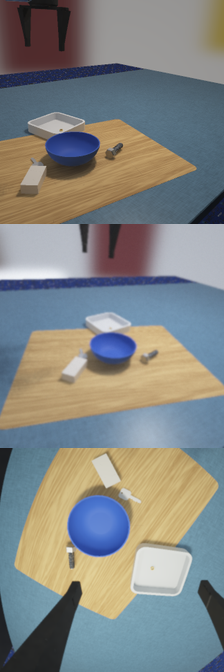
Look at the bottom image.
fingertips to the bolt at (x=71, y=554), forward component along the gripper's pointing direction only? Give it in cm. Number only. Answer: 25.9
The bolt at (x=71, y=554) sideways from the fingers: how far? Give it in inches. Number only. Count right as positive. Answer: -6.3
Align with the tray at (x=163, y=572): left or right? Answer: right
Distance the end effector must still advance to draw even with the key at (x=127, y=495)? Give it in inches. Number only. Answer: 11.1
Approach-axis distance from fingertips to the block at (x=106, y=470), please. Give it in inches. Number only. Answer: 10.3
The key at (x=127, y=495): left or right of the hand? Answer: left
